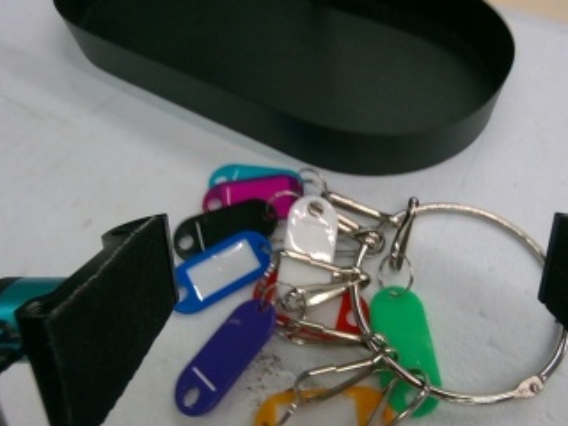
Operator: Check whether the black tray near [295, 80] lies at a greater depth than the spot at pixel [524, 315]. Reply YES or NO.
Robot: YES.
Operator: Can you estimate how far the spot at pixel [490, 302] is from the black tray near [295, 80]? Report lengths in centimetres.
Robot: They're about 16.4 centimeters apart.
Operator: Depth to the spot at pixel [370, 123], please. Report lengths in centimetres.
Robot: Somewhere near 21.2 centimeters.
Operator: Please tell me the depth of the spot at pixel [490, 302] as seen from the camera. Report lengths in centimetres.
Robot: It's 15.4 centimeters away.
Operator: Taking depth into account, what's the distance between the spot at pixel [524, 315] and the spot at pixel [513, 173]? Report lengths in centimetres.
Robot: About 7.6 centimeters.
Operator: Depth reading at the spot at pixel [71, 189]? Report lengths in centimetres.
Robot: About 20.5 centimeters.
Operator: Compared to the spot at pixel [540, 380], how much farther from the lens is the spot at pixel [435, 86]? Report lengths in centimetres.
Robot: 9.0 centimeters behind.
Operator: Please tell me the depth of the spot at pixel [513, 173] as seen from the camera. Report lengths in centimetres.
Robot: It's roughly 18.8 centimeters from the lens.
